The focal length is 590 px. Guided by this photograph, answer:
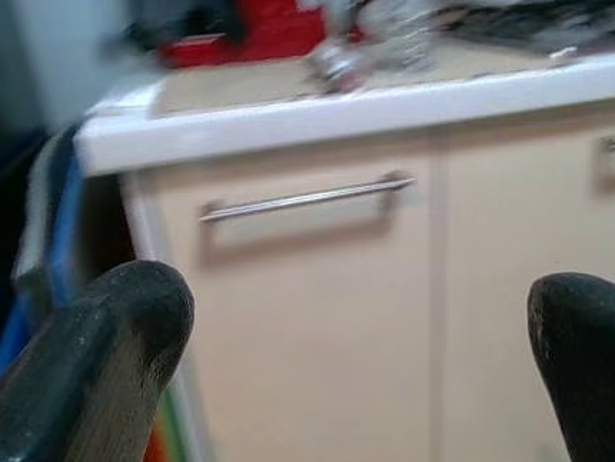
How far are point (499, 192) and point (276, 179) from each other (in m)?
0.24

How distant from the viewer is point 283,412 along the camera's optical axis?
2.150ft

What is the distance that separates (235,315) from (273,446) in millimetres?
185

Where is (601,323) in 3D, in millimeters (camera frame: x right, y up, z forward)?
(40, -13, 79)

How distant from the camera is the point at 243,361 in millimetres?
616

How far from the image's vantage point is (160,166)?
52.0 cm

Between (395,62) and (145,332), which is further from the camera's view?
(395,62)

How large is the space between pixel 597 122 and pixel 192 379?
0.50 m

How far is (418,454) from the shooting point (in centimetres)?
73.7

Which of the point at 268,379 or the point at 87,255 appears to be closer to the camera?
the point at 87,255

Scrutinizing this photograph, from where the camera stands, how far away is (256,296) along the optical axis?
1.940 feet

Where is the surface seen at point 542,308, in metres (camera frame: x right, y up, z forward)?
(0.039, -0.013, 0.097)

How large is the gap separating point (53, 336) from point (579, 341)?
7.2 centimetres

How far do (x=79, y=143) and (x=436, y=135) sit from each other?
33.1 cm

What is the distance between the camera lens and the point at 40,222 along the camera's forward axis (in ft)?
1.64

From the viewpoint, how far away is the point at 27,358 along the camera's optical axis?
6.9 centimetres

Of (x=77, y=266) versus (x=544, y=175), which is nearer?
(x=77, y=266)

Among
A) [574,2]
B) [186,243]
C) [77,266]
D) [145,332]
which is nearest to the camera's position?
[145,332]

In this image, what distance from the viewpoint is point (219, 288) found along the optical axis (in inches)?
22.76

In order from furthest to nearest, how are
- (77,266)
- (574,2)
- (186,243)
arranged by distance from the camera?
(574,2)
(186,243)
(77,266)

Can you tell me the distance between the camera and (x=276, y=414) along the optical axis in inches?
25.72

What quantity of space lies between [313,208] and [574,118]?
28.7cm

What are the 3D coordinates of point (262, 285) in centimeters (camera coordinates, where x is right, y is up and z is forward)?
(-4.5, -5.5, 58.8)
